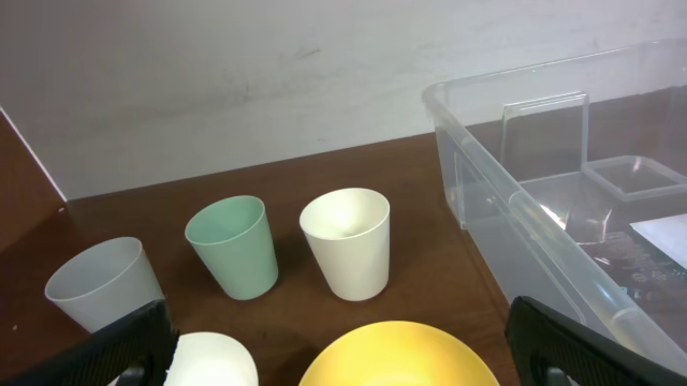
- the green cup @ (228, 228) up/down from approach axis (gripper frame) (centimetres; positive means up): -12
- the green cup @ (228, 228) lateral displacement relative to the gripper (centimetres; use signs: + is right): -12
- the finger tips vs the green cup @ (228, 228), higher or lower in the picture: lower
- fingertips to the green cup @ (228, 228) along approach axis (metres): 0.24
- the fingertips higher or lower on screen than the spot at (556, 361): higher
